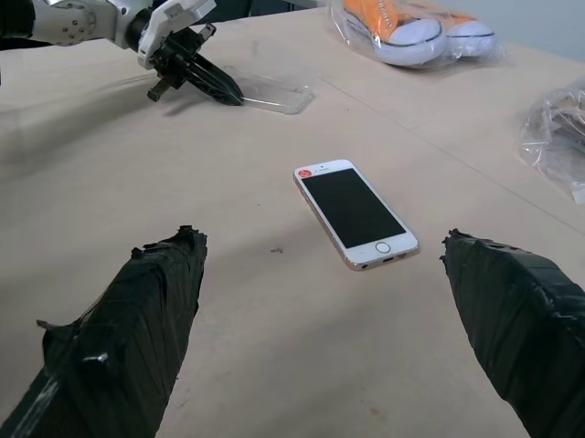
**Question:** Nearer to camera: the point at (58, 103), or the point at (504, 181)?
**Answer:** the point at (504, 181)

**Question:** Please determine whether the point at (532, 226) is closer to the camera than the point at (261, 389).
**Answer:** nope

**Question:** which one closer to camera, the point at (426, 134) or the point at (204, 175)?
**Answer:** the point at (204, 175)

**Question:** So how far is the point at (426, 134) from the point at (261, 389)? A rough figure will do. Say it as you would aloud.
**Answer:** twenty-nine centimetres

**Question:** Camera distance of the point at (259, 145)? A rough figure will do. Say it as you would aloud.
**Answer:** thirty-five centimetres

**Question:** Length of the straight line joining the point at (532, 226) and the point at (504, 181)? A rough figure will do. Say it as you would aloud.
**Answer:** five centimetres

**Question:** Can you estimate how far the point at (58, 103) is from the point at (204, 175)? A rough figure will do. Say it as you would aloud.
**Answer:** twenty-three centimetres

